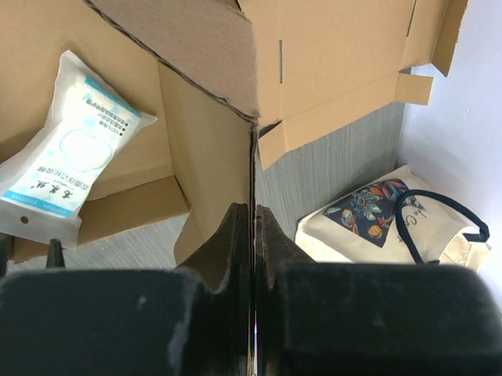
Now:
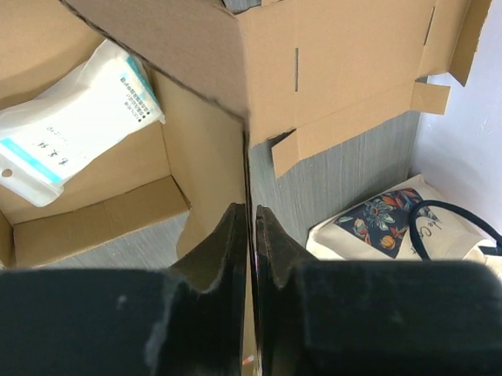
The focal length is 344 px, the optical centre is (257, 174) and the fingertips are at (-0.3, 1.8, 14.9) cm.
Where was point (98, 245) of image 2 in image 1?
[91, 242]
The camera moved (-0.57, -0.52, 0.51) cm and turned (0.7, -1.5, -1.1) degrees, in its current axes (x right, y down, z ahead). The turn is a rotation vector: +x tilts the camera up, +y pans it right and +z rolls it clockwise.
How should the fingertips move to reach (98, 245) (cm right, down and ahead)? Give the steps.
In image 1: (91, 242)
Lens distortion: small
Without the rotation = (91, 242) rotated by (-0.7, 1.5, 1.1) degrees = (100, 242)
Shift in y = 242 - 245 = -3 px, too small to triangulate
Depth: about 35.6 cm
Right of the camera: about -16.7 cm
Down from the camera: about 7.4 cm
From the fingertips = (right, down, depth) - fingertips = (-16.7, 7.4, 35.6) - (-0.3, 1.8, 14.9) = (-16.4, 5.6, 20.7) cm
Between the fingers? no
